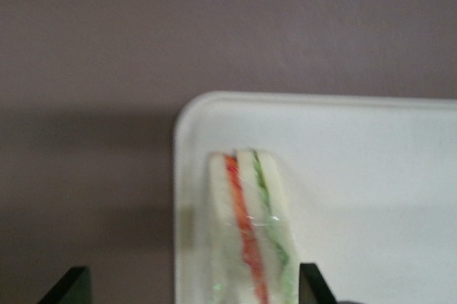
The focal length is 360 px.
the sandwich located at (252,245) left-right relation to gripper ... right
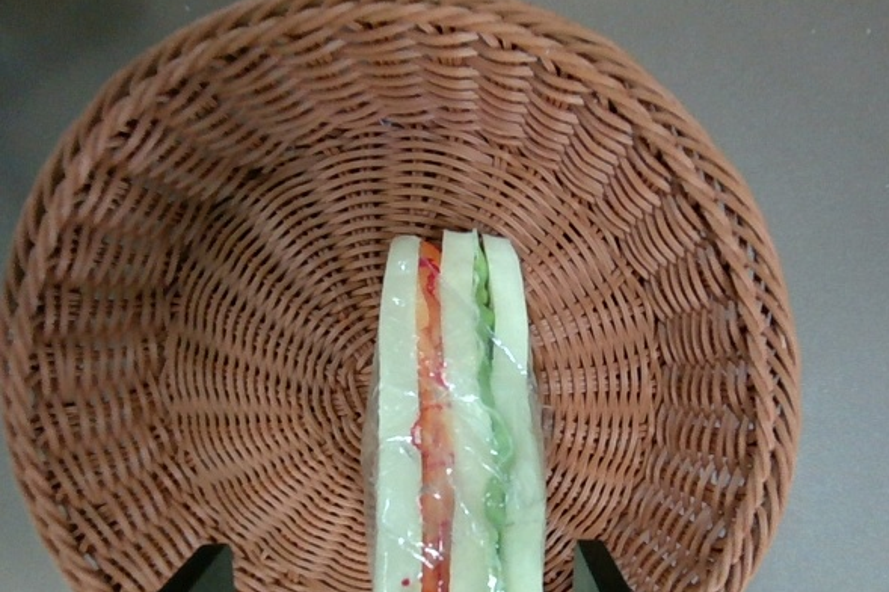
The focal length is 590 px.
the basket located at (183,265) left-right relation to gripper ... left
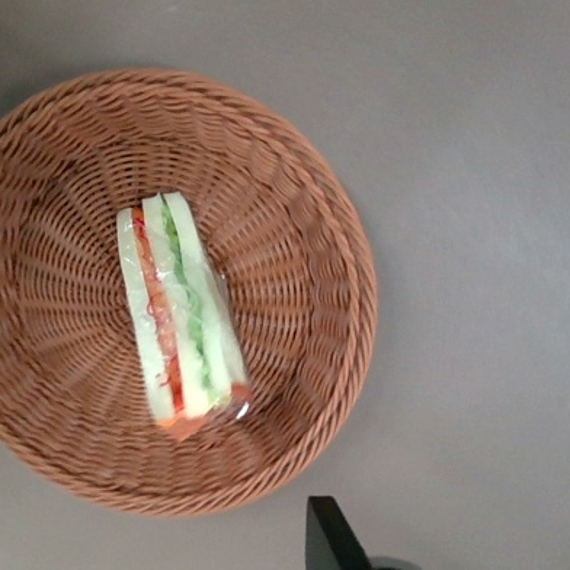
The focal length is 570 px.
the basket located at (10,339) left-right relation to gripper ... left
